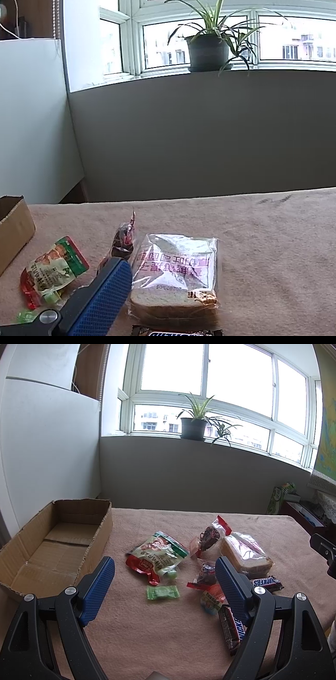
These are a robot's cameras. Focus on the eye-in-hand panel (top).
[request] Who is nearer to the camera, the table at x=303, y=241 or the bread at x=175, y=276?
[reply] The bread
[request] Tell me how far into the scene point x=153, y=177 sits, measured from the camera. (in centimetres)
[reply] 93.4 cm
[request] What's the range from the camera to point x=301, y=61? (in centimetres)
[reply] 130.6 cm
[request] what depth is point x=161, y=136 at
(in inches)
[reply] 34.3 in
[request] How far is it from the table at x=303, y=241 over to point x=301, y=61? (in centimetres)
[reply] 137.7 cm
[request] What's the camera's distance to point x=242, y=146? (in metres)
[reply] 0.829 m
